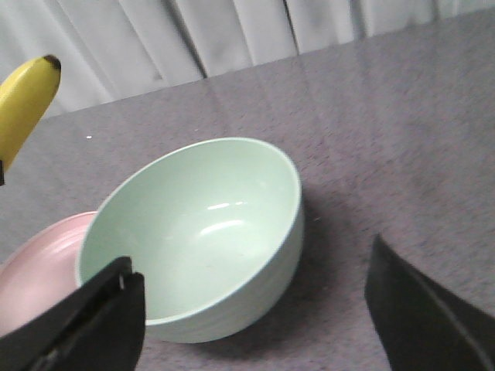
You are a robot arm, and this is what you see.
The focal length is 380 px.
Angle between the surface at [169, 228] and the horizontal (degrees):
56°
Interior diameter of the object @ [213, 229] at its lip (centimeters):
19.1 cm
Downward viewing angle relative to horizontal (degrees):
38°
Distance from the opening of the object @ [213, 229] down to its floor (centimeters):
9.0 cm
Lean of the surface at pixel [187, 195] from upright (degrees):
21°
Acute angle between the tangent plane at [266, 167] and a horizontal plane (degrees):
75°
